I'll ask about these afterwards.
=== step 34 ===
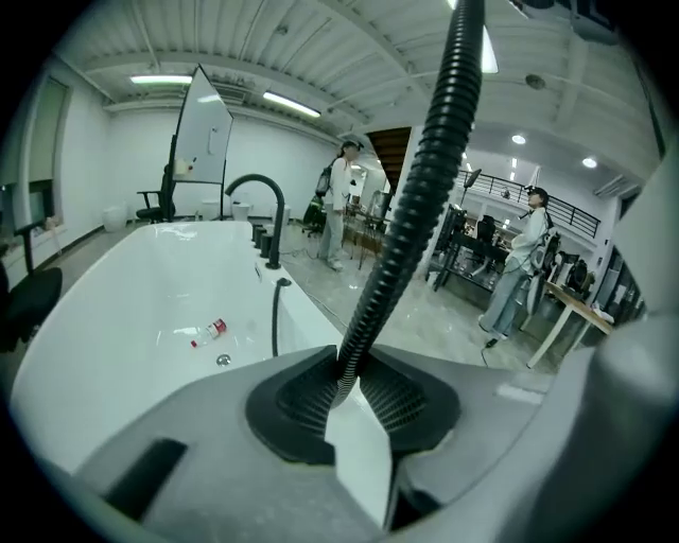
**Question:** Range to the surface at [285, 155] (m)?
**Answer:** 3.55 m

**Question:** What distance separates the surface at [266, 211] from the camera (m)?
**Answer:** 3.94 m

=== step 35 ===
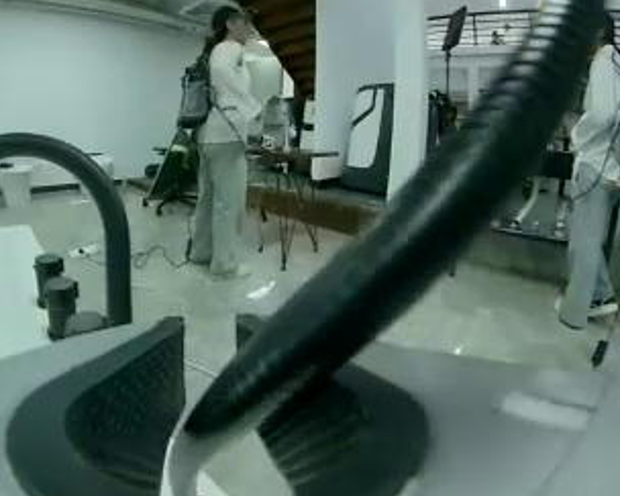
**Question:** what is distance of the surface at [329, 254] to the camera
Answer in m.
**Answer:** 2.43 m

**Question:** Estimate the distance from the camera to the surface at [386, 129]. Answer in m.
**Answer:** 2.86 m

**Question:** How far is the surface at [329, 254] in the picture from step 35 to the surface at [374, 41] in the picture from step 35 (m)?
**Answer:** 2.26 m

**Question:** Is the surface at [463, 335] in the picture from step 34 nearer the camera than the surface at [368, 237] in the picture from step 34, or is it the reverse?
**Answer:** The surface at [463, 335] in the picture from step 34

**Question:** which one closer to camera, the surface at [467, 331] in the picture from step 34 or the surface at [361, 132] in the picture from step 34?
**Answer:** The surface at [467, 331] in the picture from step 34

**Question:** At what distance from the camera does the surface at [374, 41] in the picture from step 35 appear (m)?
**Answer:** 2.86 m

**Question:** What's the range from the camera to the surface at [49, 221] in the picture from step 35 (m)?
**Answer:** 2.12 m

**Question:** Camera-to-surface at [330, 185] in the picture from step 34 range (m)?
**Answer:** 1.75 m

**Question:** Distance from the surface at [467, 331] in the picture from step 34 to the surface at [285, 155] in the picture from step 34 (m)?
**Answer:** 5.10 m

